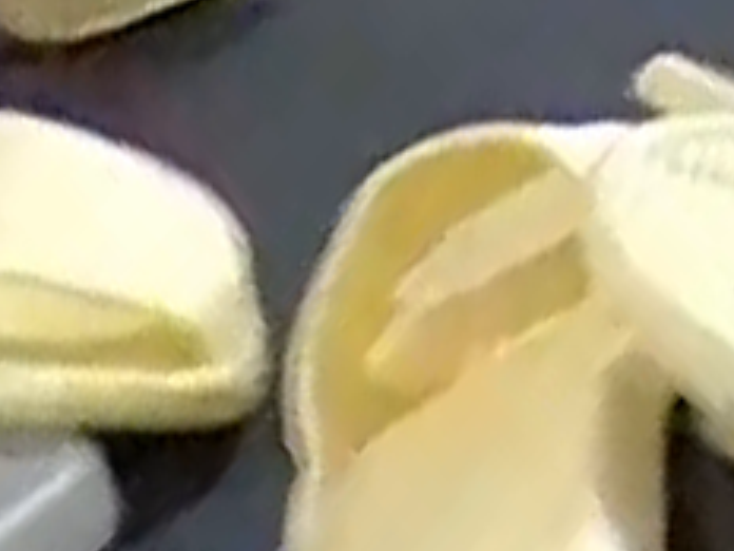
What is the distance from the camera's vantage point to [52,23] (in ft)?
3.965

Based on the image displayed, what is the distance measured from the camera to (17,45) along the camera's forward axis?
1189mm

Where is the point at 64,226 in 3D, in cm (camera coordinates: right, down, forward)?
(-9.1, -1.5, 79.2)

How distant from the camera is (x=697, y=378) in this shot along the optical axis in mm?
540

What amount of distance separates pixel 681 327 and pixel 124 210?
29.6cm

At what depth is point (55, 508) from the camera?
2.294ft

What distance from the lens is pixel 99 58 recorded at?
1248 millimetres

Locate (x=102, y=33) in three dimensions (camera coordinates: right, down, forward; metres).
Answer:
(-0.123, -0.113, 1.227)

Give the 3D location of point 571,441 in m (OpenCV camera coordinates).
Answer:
(0.044, 0.036, 0.544)

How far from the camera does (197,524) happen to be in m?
0.750

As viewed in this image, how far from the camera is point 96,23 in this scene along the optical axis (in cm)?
122.2

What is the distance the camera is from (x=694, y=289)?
20.97 inches

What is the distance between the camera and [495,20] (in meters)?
1.944
